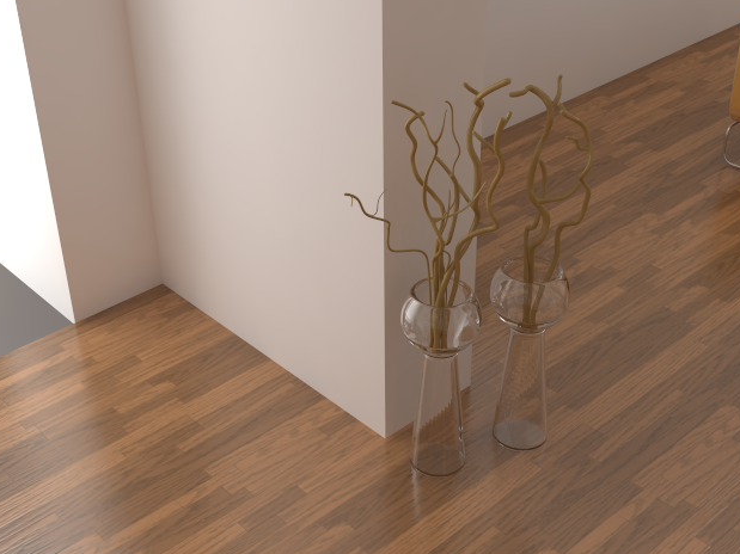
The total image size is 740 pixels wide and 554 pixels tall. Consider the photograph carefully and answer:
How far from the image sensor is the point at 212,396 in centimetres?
315

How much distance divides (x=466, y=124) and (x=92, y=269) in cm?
143

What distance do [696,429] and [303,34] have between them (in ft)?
5.04

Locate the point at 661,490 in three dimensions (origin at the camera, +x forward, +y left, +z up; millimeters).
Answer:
(2818, -749, -549)

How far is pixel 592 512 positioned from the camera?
2.75 meters

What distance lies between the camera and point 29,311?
13.8 ft

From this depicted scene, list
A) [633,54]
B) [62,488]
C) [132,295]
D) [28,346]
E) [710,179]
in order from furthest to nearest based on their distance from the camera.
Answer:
[633,54] → [710,179] → [132,295] → [28,346] → [62,488]

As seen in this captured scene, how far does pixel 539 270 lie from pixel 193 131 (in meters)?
1.10

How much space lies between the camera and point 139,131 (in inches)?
132

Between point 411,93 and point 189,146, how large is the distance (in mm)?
937

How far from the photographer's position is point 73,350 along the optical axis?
3.35 meters

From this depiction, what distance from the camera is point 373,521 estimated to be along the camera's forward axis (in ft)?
8.93

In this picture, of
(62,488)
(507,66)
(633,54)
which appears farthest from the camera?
(633,54)

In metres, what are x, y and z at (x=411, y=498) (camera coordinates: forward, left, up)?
(2.79, -0.11, -0.58)

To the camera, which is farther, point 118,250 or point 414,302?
point 118,250

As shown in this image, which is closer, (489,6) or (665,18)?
(489,6)

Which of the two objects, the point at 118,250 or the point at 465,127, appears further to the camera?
the point at 118,250

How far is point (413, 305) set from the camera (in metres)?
2.60

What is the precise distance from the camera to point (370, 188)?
2604mm

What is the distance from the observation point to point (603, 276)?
3.69m

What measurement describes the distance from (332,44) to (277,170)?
48 cm

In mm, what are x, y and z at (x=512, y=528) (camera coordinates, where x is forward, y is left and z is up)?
(2705, -353, -627)

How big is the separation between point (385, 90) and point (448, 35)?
0.22 m
